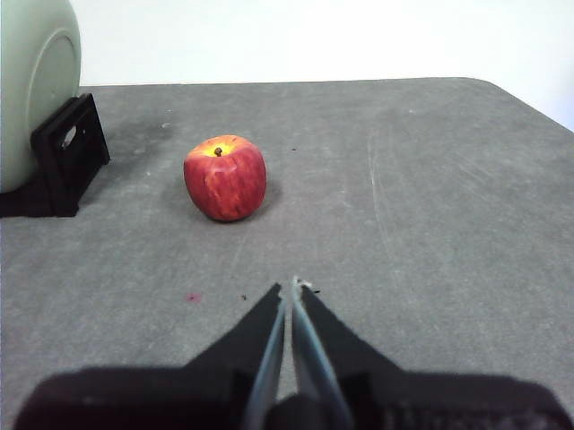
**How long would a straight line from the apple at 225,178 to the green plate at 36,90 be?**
About 16.7cm, straight-line.

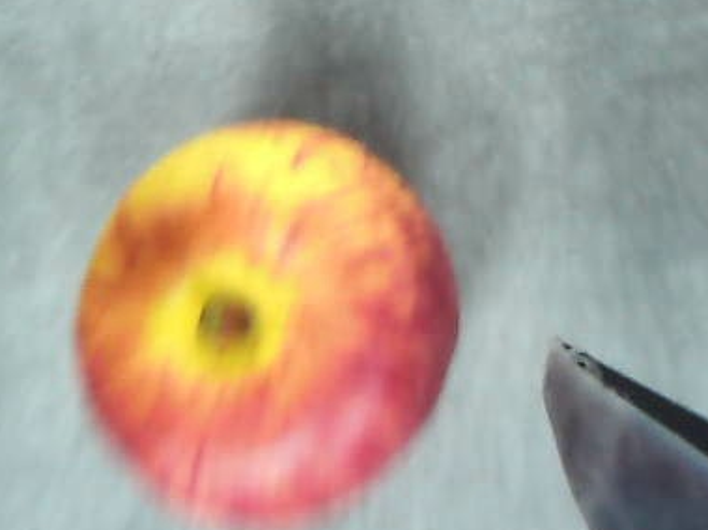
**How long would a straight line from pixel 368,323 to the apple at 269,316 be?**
About 1.7cm, straight-line.

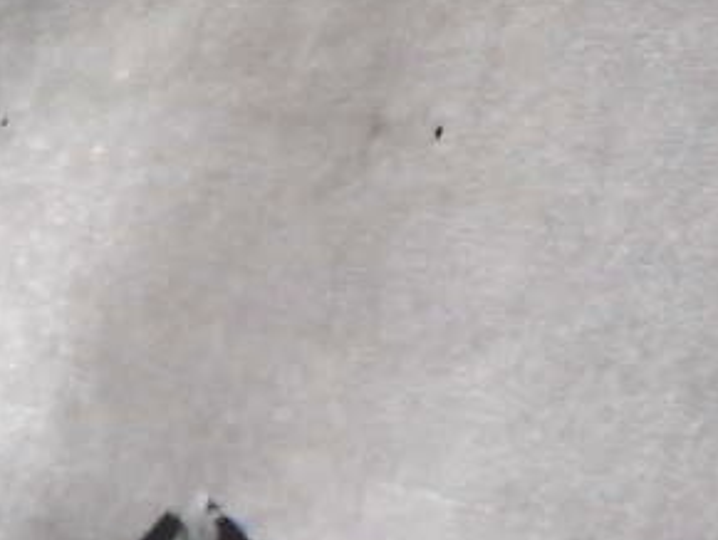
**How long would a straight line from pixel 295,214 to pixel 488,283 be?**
About 8.1cm, straight-line.

